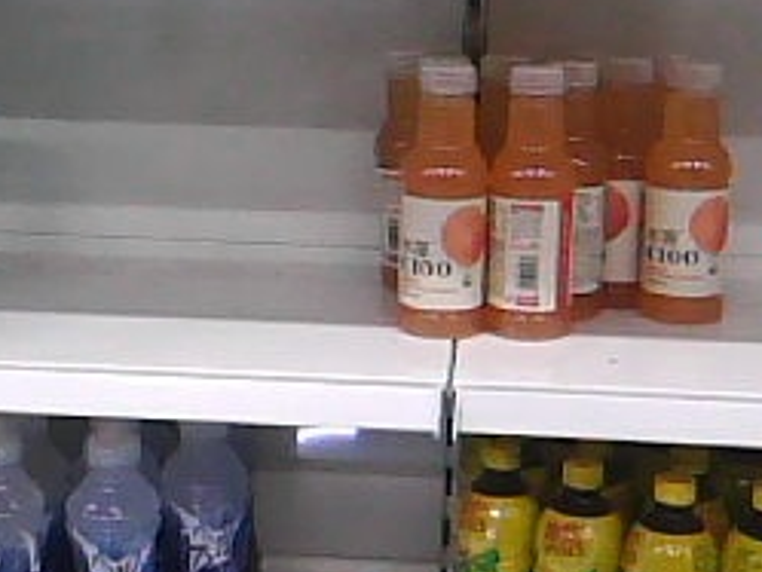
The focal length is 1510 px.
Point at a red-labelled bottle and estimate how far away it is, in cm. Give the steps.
Pixel: (445, 175)
Edge pixels: (443, 59), (443, 334)
Apparent size = 334 - 59 = 275 px
True size ≈ 19.7 cm
Depth = focal length · true size / apparent size = 1510 · 19.7 / 275 = 108.2 cm
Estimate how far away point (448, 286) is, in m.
1.085
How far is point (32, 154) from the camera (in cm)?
133.5
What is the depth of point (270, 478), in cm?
139.7
